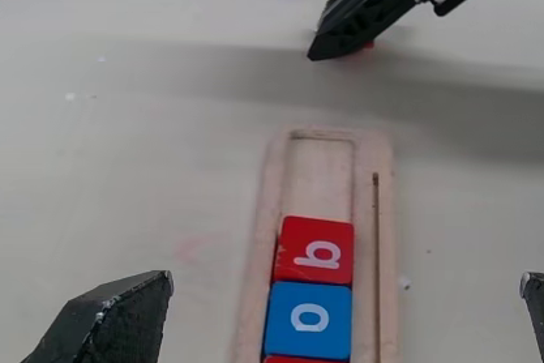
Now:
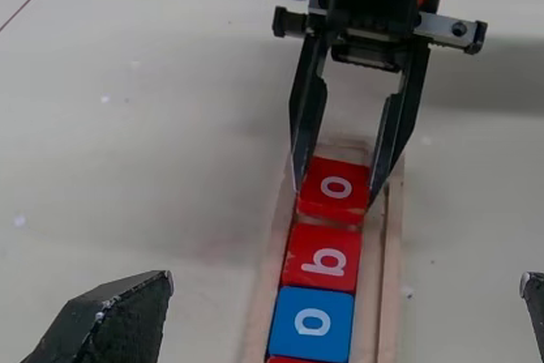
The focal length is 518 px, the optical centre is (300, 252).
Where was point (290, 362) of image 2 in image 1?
[288, 361]
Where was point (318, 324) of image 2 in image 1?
[316, 319]
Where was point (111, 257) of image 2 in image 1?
[88, 259]
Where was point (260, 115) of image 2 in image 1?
[239, 108]
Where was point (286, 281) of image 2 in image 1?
[278, 276]
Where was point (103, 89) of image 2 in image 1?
[71, 85]
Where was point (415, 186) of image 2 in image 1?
[404, 176]
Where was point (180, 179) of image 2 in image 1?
[159, 175]
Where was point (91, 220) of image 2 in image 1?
[64, 219]
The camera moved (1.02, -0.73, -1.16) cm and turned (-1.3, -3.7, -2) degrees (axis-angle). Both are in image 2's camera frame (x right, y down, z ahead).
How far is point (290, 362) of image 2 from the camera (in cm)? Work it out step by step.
In image 1: (288, 361)
Lens distortion: small
Without the rotation = (288, 361) rotated by (1.3, 3.7, 2) degrees = (318, 349)
Shift in x = 318 − 290 = 28 px
Pixels from centre = 318 − 300 = 18 px
Depth = (focal length × move right − pixels from centre × move ahead) ÷ shift = (518 × 1.02 − 18 × (-1.16)) ÷ 28 = (528.36 − (-20.88)) ÷ 28 = 549.24 ÷ 28 = 19.6 cm
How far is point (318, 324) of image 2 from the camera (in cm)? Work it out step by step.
In image 1: (316, 319)
Lens distortion: small
Without the rotation = (316, 319) rotated by (1.3, 3.7, 2) degrees = (347, 308)
Shift in x = 347 − 318 = 29 px
Pixels from centre = 347 − 300 = 47 px
Depth = (focal length × move right − pixels from centre × move ahead) ÷ shift = (518 × 1.02 − 47 × (-1.16)) ÷ 29 = (528.36 − (-54.52)) ÷ 29 = 582.88 ÷ 29 = 20.1 cm
